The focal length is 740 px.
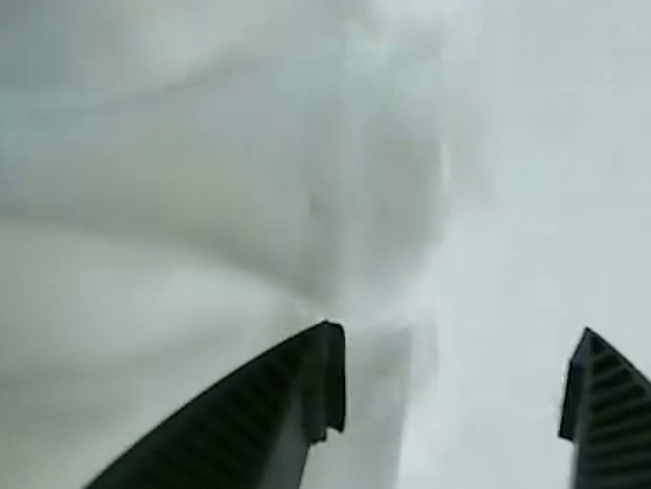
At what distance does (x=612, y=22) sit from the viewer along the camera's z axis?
145 millimetres

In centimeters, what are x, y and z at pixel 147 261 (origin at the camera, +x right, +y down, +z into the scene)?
(-3.7, 0.4, 16.1)

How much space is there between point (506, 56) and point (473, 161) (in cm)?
2.2

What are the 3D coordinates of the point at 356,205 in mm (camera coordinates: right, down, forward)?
(6, -8, 157)

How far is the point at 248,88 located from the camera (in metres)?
0.15

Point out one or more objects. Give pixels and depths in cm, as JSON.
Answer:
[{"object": "white shirt", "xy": [91, 180], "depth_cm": 15.7}]

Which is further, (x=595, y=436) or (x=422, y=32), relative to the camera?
(x=422, y=32)

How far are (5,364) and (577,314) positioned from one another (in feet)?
0.41

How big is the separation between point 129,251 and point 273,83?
0.05m

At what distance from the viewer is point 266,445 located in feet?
0.34

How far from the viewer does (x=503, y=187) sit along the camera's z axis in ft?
0.51

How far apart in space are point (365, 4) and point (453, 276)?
6.0 cm

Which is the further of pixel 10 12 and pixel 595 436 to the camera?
pixel 10 12

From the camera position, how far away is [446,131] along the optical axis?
152 mm

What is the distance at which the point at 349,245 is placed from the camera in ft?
0.52

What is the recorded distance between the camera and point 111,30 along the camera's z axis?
149mm

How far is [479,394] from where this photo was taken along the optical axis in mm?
168
